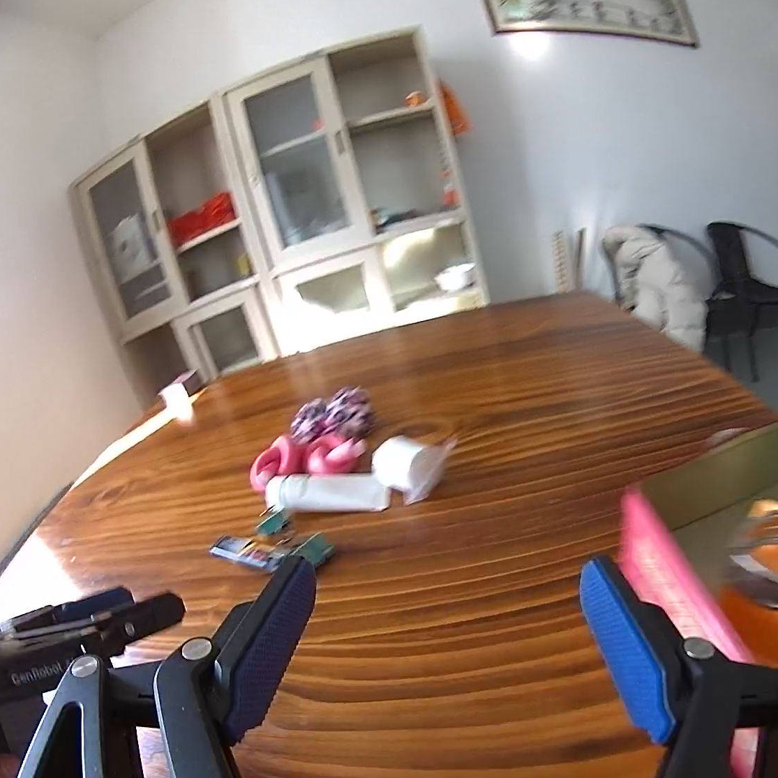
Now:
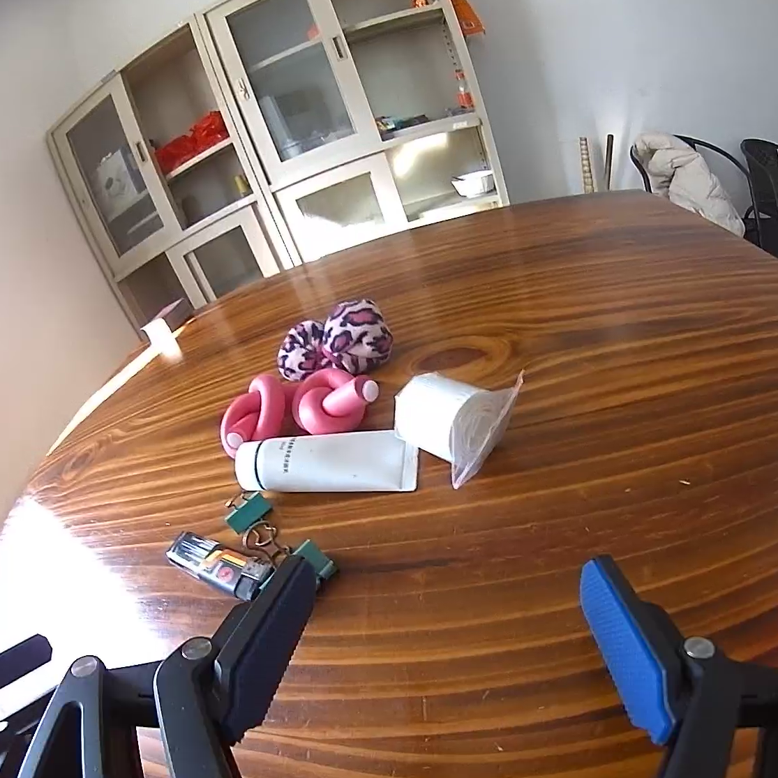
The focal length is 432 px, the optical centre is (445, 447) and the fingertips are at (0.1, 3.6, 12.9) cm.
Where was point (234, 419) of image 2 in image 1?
[262, 464]
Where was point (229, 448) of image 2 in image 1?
[258, 483]
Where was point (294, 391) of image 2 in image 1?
[305, 448]
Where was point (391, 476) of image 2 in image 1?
[369, 501]
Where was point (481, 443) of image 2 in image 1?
[427, 477]
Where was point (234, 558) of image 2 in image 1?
[266, 547]
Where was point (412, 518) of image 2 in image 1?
[380, 525]
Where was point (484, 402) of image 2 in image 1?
[432, 452]
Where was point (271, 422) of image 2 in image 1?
[290, 466]
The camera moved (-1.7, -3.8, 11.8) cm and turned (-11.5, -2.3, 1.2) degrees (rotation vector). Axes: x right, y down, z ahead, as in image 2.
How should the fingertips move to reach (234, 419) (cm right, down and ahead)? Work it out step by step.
Match in image 1: (262, 464)
Lens distortion: noticeable, but triangulation still works here
With the camera's turn undone = (262, 464) rotated by (11.5, 2.3, -1.2) degrees = (280, 381)
Disparity in x = 280 - 234 = 46 px
Pixels from centre = 280 - 445 = -165 px
Depth = (focal length * move right - pixels from centre * move ahead) / disparity = (432 * (-1.7) - (-165) * 11.8) / 46 = (-734.4 - (-1947)) / 46 = 1212.6 / 46 = 26.4 cm
Right of the camera ≈ -14.0 cm
Down from the camera ≈ -1.9 cm
Offset = (right, down, depth) - fingertips = (-14.0, -1.9, 26.4) - (0.1, 3.6, 12.9) = (-14.1, -5.5, 13.5) cm
Would closing now pinch that exact spot? no
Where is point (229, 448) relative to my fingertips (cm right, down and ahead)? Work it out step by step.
Match in image 1: (258, 483)
Lens distortion: noticeable, but triangulation still works here
With the camera's turn undone = (258, 483) rotated by (11.5, 2.3, -1.2) degrees = (278, 400)
Disparity in x = 278 - 229 = 49 px
Pixels from centre = 278 - 445 = -167 px
Depth = (focal length * move right - pixels from centre * move ahead) / disparity = (432 * (-1.7) - (-167) * 11.8) / 49 = (-734.4 - (-1970.6)) / 49 = 1236.2 / 49 = 25.2 cm
Right of the camera ≈ -13.8 cm
Down from the camera ≈ 0.0 cm
Offset = (right, down, depth) - fingertips = (-13.8, 0.0, 25.2) - (0.1, 3.6, 12.9) = (-13.9, -3.6, 12.3) cm
Would closing now pinch that exact spot? no
